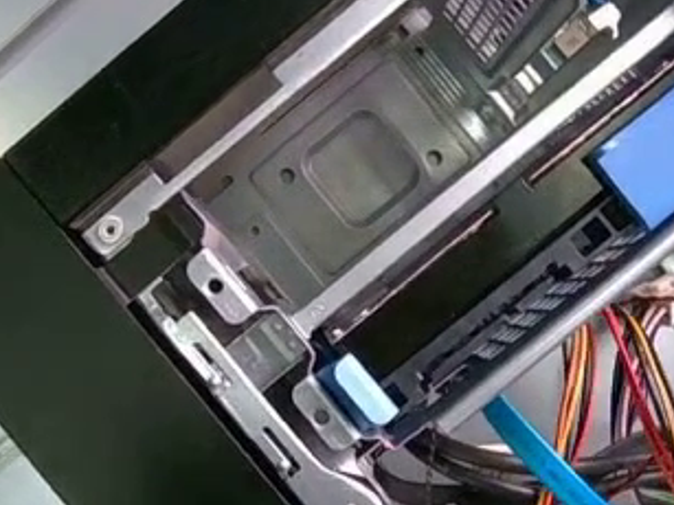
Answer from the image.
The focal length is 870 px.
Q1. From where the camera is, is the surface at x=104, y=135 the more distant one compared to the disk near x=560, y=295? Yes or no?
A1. no

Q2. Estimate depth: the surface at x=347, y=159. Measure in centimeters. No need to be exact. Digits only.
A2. 34

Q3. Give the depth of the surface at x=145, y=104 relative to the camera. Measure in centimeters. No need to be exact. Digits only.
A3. 17

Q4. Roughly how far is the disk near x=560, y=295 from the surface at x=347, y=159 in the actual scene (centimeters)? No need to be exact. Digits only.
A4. 16

